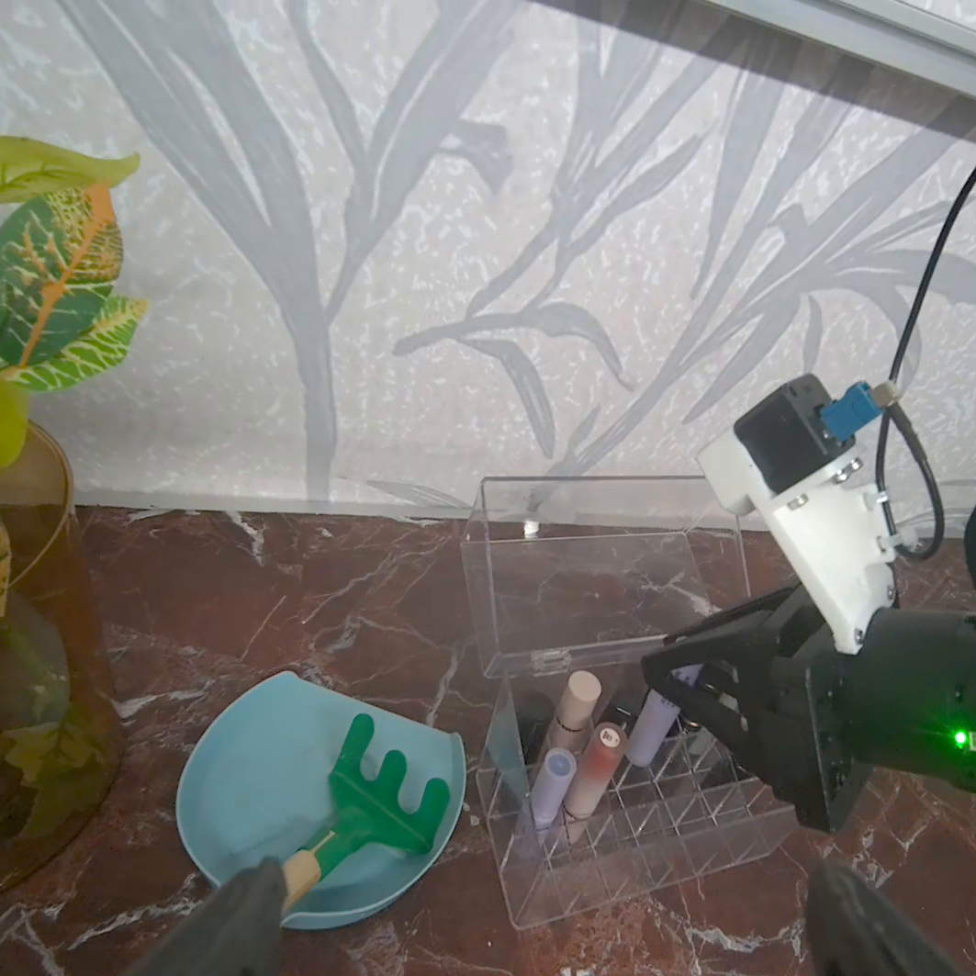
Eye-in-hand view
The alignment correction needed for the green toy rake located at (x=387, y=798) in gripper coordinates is 85mm to the left and 184mm down.
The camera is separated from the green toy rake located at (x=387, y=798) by 344mm.
